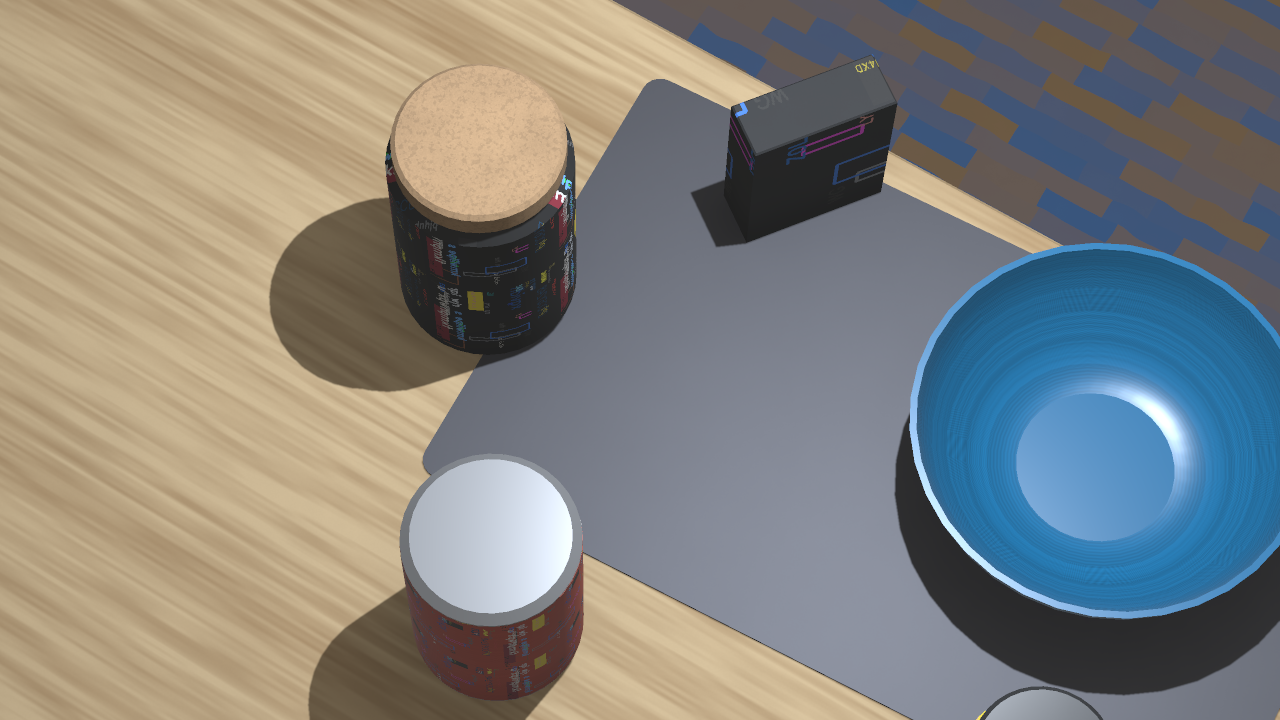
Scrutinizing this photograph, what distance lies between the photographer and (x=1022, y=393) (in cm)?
142.6

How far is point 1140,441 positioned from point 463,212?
12.95 inches

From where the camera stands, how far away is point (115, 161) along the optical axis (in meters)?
1.472

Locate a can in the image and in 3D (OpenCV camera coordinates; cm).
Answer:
[494, 576], at (-5.8, 8.7, 127.9)

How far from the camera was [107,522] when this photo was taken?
1403mm

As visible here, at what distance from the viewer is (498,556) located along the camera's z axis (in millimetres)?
1283

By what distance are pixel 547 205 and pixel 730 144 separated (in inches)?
4.77

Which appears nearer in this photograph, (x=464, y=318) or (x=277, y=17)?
(x=464, y=318)

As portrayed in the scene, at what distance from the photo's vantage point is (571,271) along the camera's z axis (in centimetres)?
141.2

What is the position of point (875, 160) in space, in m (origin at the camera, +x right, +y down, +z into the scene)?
(0.106, -0.090, 1.434)

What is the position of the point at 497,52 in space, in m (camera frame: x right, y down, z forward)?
(-0.067, -0.144, 1.497)

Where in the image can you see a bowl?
(1103, 430)

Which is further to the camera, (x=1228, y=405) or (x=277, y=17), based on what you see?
(x=277, y=17)

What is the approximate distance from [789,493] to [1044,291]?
14.4cm

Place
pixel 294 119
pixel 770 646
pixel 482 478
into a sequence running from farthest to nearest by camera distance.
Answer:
pixel 294 119 → pixel 770 646 → pixel 482 478

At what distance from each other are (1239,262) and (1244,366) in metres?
1.005

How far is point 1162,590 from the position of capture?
1373mm

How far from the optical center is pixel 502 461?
129.9 cm

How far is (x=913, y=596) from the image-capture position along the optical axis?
4.571 feet
